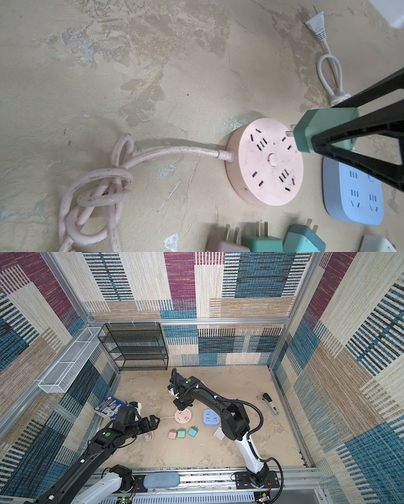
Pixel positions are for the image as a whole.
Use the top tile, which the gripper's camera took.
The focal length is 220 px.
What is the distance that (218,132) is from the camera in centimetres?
27.6

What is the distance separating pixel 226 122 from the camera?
286 millimetres

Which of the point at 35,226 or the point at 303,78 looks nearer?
the point at 35,226

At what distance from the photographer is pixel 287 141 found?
0.284 meters

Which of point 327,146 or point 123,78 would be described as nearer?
point 327,146

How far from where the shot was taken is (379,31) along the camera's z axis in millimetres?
550

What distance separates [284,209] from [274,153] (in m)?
0.079

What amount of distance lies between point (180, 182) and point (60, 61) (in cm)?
16.8

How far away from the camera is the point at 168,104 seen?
257 mm

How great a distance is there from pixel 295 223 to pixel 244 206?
0.084 m

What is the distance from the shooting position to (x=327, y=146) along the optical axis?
18.8cm

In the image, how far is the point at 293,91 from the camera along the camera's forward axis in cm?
35.8

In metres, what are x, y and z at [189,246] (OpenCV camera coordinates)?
(-0.013, 0.121, 0.224)

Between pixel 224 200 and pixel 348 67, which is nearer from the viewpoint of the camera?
pixel 224 200

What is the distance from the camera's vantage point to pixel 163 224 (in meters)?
0.219

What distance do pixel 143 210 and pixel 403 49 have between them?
730 mm

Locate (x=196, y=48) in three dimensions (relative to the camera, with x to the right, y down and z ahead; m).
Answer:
(-0.008, -0.095, 0.296)
